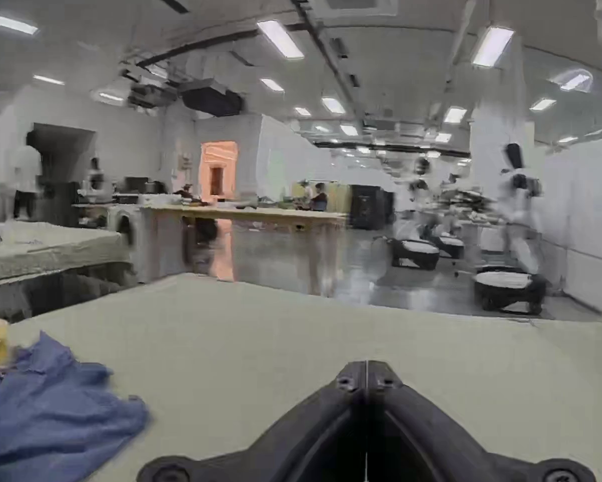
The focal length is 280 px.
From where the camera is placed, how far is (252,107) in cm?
748.1

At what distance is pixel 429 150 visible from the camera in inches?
287.86

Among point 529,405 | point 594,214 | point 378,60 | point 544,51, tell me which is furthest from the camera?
point 378,60

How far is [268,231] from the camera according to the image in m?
7.145

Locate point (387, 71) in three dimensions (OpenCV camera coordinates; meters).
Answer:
(2.199, -4.812, 6.843)

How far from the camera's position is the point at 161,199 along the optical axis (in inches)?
100.83

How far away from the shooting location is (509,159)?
1987mm

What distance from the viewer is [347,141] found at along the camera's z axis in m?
8.135

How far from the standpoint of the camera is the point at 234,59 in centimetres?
741.7

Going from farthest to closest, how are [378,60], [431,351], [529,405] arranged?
[378,60] → [431,351] → [529,405]

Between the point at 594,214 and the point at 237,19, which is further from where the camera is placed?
the point at 237,19

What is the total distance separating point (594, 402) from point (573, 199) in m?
3.074

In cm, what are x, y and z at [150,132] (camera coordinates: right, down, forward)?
(-432.0, -291.9, 699.9)

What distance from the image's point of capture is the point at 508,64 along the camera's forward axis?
4.173 metres

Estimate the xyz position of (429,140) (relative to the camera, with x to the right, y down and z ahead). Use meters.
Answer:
(3.575, -2.943, 7.261)

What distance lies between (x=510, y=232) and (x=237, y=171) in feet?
22.029

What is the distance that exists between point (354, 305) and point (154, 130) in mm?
8182

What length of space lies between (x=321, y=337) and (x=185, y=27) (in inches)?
258.85

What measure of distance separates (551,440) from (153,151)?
875.7cm

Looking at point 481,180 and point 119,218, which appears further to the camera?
point 481,180

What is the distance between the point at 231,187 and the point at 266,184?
0.972 m

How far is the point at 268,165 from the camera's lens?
7.516 m
